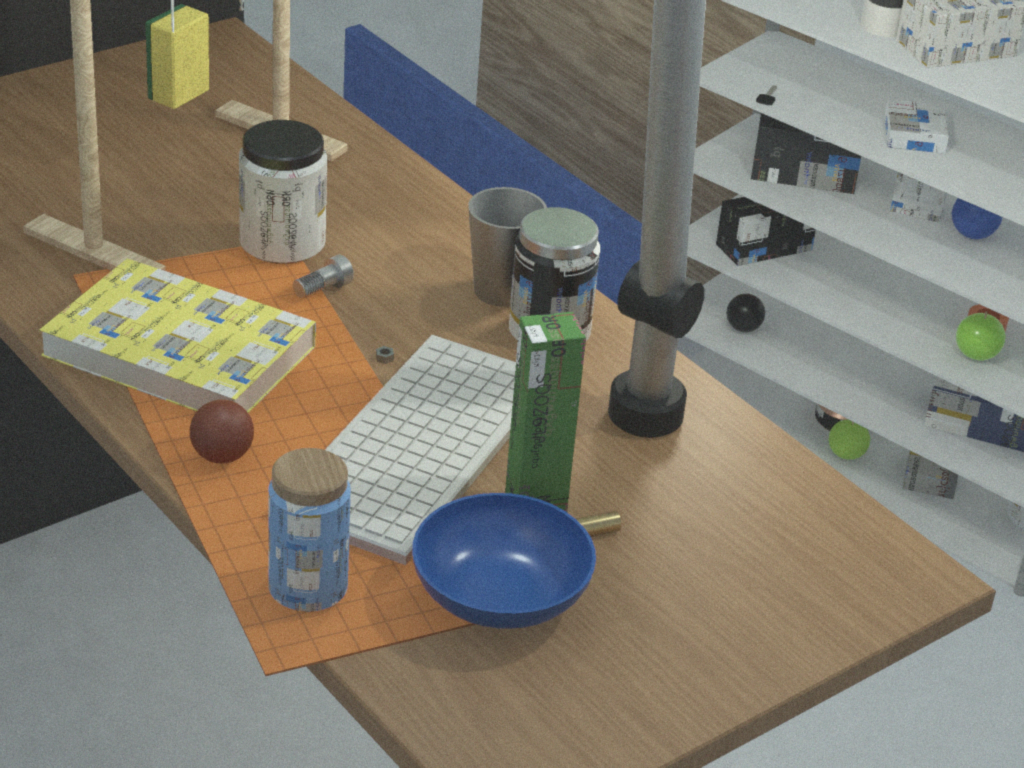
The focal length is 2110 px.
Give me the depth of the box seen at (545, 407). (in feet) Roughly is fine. 6
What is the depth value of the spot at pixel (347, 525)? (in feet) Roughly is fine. 6
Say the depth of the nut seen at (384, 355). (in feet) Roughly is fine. 7
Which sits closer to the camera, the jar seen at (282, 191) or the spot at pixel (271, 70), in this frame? jar seen at (282, 191)
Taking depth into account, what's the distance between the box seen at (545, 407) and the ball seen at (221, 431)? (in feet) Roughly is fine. 1
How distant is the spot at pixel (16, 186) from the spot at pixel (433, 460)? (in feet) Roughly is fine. 2
